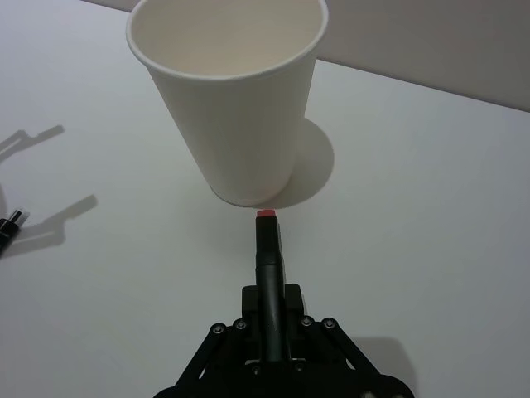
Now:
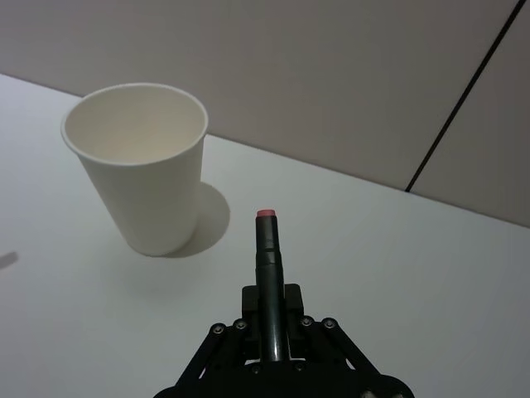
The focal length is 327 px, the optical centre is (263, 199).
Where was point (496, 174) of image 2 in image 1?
out of view
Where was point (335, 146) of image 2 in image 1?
[487, 64]
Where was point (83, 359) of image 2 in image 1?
[165, 321]
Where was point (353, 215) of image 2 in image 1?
[508, 164]
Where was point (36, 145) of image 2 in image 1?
[111, 75]
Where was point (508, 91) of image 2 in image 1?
out of view
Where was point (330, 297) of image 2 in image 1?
[476, 275]
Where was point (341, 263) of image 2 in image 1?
[491, 229]
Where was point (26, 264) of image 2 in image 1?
[104, 208]
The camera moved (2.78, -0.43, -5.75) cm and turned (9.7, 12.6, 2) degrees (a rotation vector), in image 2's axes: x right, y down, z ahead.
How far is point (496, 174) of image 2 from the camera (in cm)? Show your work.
In image 1: out of view, so can't triangulate
Depth ~ 28.5 cm
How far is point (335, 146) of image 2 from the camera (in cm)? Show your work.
In image 1: (487, 64)
Lens distortion: small
With the camera's turn undone = (487, 64) rotated by (-9.7, -12.6, -2) degrees = (383, 131)
Parallax in x = 383 - 335 = 48 px
Pixels from centre = 383 - 263 = 120 px
Depth = (focal length * move right - pixels from centre * move ahead) / parallax = (327 * 2.78 - 120 * (-5.75)) / 48 = (909.06 - (-690)) / 48 = 1599.06 / 48 = 33.3 cm
